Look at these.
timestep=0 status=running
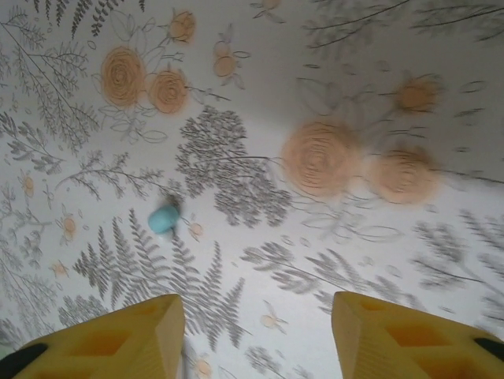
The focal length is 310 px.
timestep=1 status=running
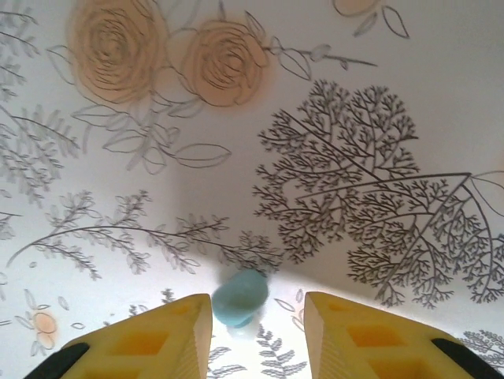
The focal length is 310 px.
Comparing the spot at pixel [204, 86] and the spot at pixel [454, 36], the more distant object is the spot at pixel [204, 86].
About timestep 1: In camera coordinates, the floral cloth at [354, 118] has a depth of 3.6 inches.
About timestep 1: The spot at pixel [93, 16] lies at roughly 4.2 inches from the camera.
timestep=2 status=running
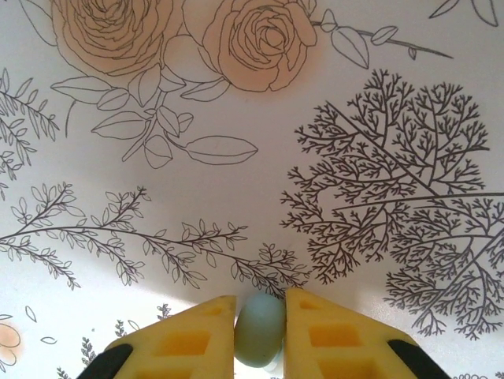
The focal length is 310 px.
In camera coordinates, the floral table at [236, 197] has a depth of 3.5 inches.
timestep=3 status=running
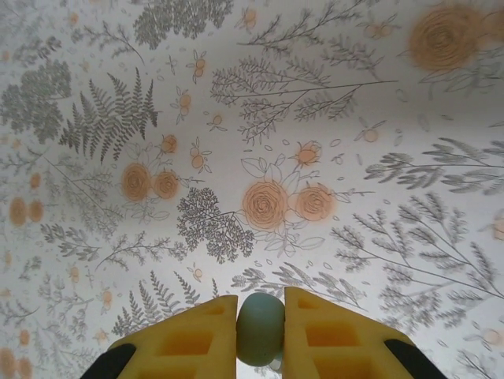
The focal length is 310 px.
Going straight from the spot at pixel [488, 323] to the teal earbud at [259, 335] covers 7.4 inches.
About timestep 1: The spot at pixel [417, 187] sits 3.6 inches from the camera.
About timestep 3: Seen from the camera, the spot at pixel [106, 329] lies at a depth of 13.1 inches.
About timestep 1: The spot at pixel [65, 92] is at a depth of 4.6 inches.
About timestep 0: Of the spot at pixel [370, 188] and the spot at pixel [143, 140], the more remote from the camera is the spot at pixel [143, 140].
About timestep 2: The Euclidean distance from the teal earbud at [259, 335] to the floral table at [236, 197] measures 1.5 inches.
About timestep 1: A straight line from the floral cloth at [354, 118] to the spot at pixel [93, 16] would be 3.8 inches long.
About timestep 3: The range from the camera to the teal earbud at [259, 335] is 3.2 inches.
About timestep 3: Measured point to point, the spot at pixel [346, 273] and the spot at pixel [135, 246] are 8.3 inches apart.
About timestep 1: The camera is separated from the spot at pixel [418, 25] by 3.2 inches.
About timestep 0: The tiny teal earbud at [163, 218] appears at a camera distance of 7.7 inches.
